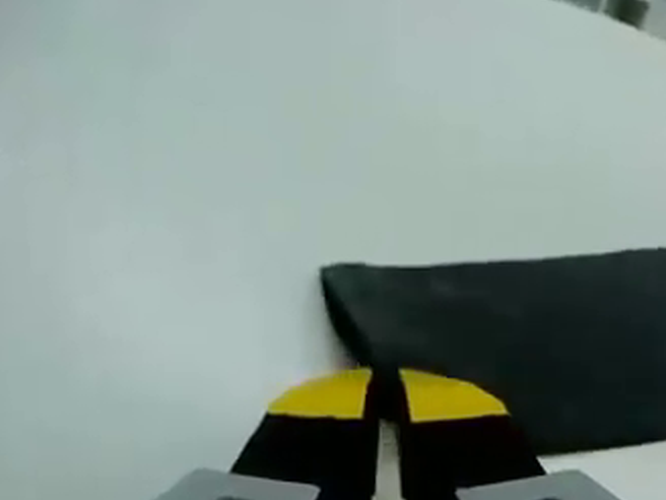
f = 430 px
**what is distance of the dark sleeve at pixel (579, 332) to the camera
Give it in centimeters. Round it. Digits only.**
16

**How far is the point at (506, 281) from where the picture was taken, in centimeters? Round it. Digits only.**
19

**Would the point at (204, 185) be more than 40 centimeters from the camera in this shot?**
nope

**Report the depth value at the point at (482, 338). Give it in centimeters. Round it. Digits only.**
16

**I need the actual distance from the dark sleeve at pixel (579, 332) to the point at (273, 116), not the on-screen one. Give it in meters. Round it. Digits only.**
0.24

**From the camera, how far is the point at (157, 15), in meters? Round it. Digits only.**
0.48

